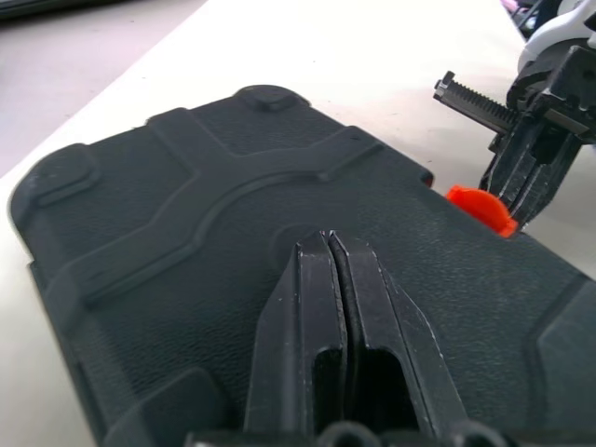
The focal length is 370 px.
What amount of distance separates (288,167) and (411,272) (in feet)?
0.202

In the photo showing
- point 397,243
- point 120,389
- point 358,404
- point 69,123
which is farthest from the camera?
point 69,123

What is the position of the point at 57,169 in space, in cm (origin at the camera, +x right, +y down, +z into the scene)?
(-9.1, -2.2, 13.7)

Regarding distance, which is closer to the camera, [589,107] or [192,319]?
[192,319]

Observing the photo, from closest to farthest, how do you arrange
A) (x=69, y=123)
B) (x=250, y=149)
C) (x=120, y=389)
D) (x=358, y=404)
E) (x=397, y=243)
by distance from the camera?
1. (x=358, y=404)
2. (x=120, y=389)
3. (x=397, y=243)
4. (x=250, y=149)
5. (x=69, y=123)

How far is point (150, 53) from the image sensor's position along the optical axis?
34.4cm

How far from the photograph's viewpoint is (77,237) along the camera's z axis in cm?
11.8

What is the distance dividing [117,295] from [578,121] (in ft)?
0.637

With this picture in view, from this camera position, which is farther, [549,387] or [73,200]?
[73,200]

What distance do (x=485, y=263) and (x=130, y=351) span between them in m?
0.106

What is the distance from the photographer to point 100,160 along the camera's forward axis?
0.474 ft

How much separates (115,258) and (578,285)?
0.144 meters

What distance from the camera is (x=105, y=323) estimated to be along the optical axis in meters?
0.096

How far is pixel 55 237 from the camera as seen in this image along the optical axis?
119 mm

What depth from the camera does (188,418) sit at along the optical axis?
3.10 inches

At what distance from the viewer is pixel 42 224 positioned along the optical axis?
0.401 ft

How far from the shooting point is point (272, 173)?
0.139 meters

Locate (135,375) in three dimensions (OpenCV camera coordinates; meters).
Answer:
(-0.038, 0.036, 0.087)

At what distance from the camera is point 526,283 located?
11.2 centimetres

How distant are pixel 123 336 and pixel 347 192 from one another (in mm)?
86

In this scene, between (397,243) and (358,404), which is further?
(397,243)

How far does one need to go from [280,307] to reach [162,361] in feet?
0.134

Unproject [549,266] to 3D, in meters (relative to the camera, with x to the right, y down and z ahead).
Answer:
(0.083, 0.013, 0.118)
